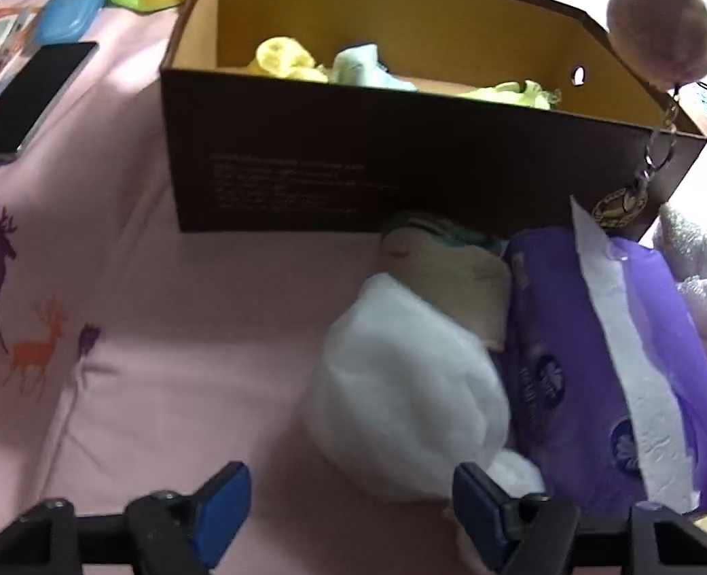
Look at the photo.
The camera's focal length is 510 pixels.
Along the viewing direction, how far away is the beige rolled cloth seen at 454,279? A rough figure will do.
9in

What's the z-distance of the white fluffy wad seen at 407,401 from the camera? A rough figure will do.
7in

Please report the distance between the lens and the phone seen at 26,95. A rough figure will do.
15in

